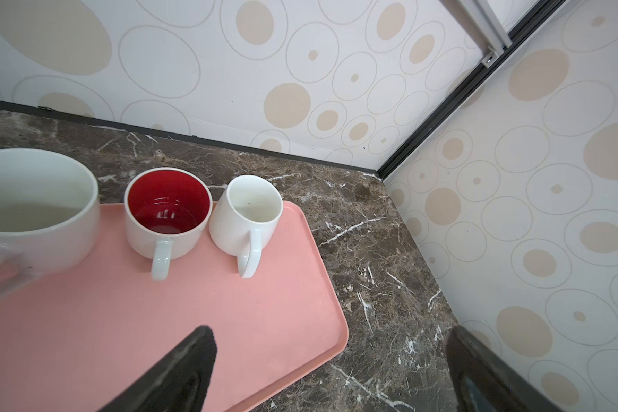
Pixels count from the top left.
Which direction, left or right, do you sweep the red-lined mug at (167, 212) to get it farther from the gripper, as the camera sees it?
Left.
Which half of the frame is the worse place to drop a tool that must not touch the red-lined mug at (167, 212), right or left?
Left.
